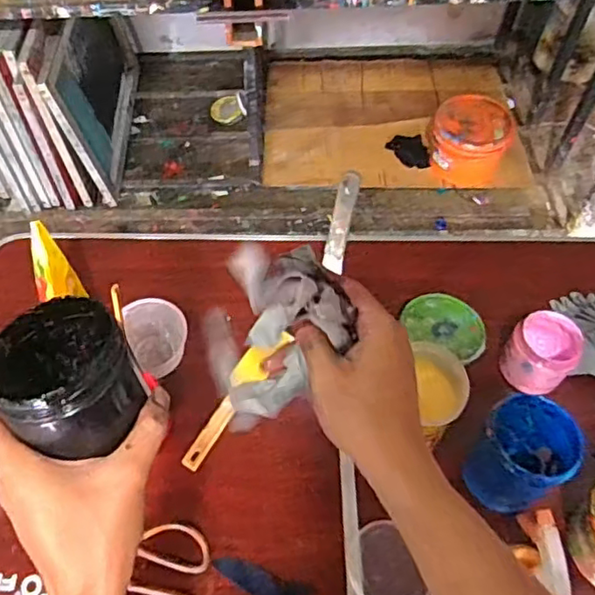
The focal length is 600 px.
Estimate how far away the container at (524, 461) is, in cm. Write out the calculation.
Endpoints: (468, 490), (572, 415)
True size: about 15.8 cm
Size in the image = sqrt((572 - 468)^2 + (490 - 415)^2) = 128 px
Depth = focal length * true size / size in the image = 600 * 15.8 / 128 = 74.1 cm
